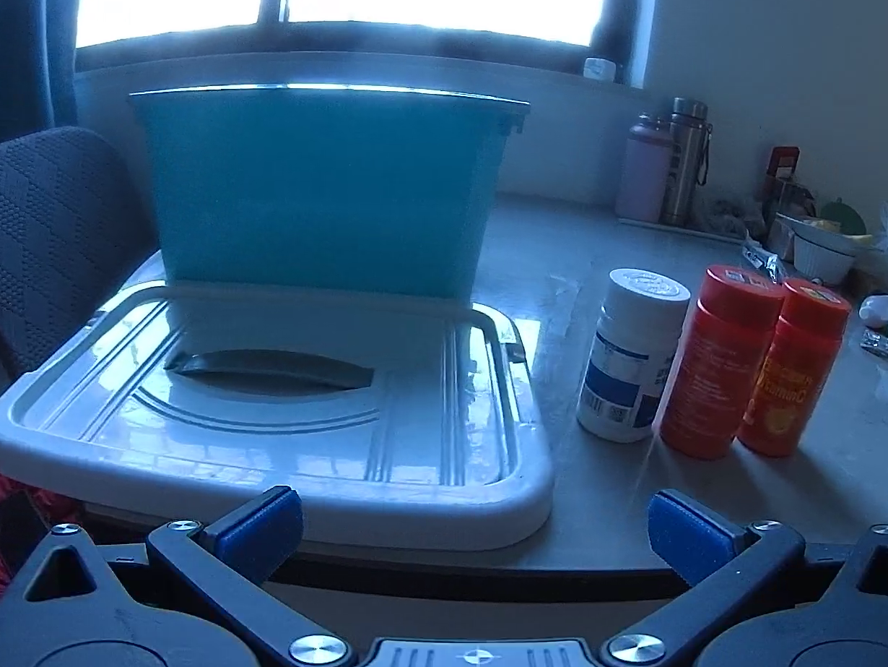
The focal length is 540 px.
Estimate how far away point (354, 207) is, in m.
0.39
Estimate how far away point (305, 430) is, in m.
0.27
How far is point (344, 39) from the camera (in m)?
0.96
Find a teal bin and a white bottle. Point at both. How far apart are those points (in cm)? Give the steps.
Teal bin: pixel (321, 196), depth ≈ 37.9 cm
White bottle: pixel (635, 355), depth ≈ 28.9 cm
Offset in the image plane ≈ 23.6 cm
Depth offset = 37.9 - 28.9 = 9.0 cm
Total distance = sqrt(offset in the image plane^2 + depth offset^2) = sqrt(23.6^2 + 9.0^2) = 25.3 cm
